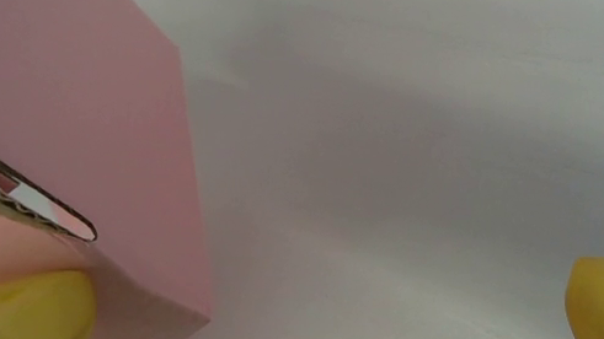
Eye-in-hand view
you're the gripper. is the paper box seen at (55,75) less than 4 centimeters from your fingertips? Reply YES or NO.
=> NO.
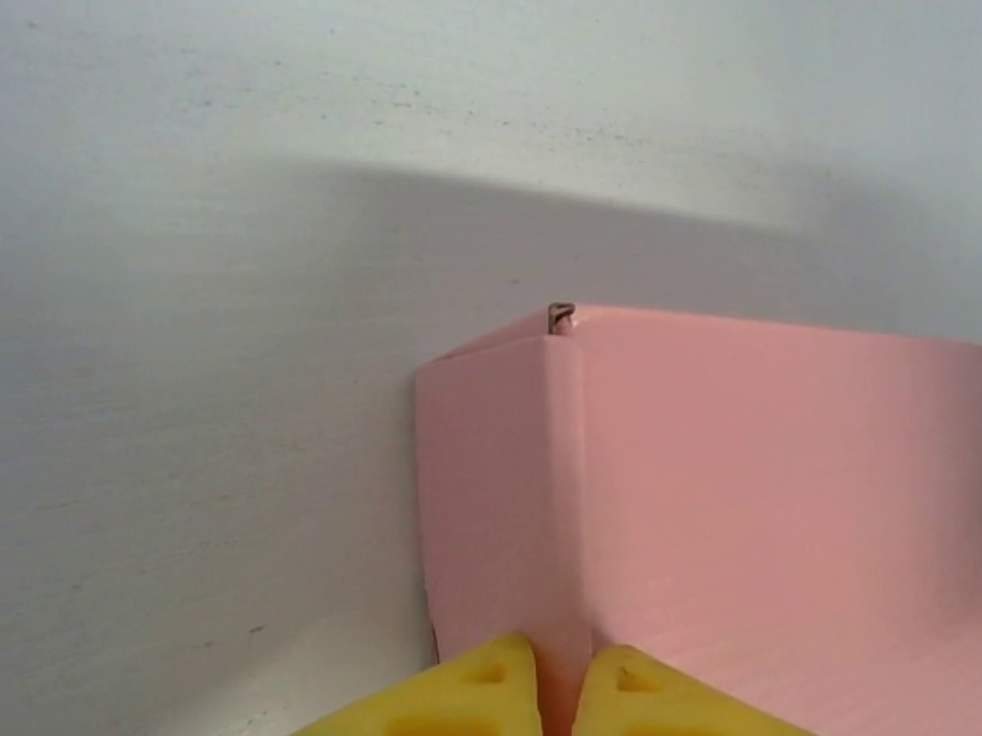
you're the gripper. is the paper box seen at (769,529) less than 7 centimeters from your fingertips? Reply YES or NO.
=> YES.
